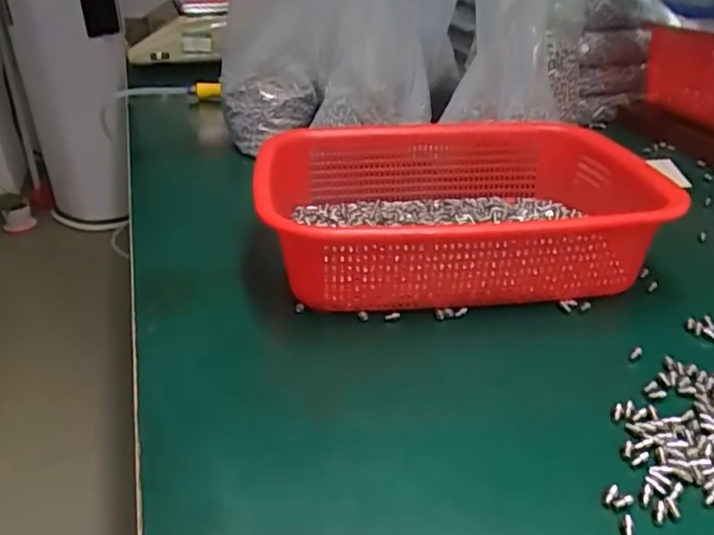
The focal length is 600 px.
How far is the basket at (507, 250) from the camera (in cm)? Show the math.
Opposite edges: (257, 217), (691, 201)
Real span ≈ 34.0 cm
Span in pixels = √((691 - 257)² + (217 - 201)²) = 434 px
Distance = focal length × real span / span in pixels = 600 × 34.0 / 434 = 47.0 cm
